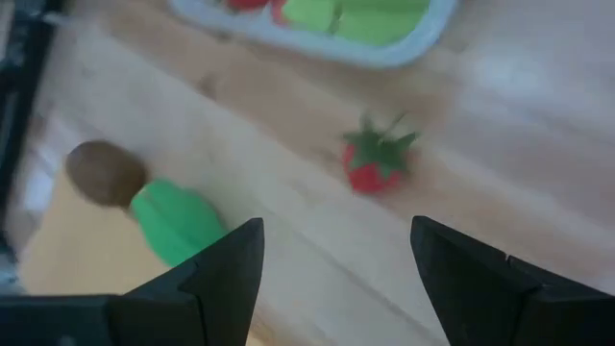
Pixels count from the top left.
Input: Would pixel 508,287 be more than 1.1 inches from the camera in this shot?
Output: yes
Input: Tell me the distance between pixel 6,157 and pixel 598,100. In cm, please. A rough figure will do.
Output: Looks like 59 centimeters.
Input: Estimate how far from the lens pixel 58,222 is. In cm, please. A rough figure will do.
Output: 33 centimeters.
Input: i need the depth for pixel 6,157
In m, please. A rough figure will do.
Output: Approximately 0.41 meters.
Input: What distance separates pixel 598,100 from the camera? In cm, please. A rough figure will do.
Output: Its depth is about 13 centimeters.
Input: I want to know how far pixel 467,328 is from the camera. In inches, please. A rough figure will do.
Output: About 3 inches.
